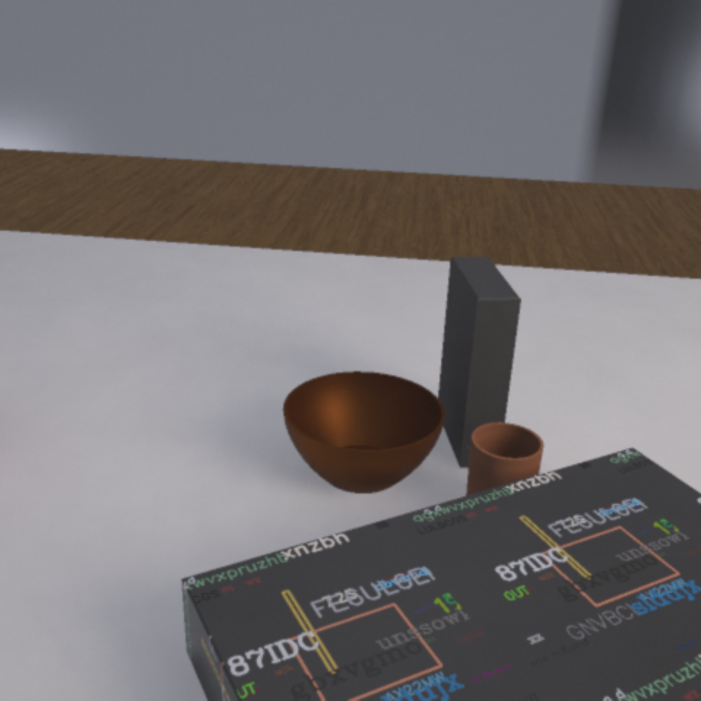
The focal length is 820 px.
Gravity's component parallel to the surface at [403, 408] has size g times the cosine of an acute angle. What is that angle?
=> approximately 24°
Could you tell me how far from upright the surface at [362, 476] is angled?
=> approximately 28°
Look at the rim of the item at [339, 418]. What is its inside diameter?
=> approximately 3.0 inches
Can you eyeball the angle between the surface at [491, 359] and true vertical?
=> approximately 0°
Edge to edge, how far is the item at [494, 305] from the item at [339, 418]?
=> approximately 0.4 inches
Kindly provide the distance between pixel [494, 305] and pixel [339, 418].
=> approximately 4.3 inches
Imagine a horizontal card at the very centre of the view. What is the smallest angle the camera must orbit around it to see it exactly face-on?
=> approximately 64°
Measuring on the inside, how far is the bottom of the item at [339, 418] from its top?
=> approximately 1.4 inches
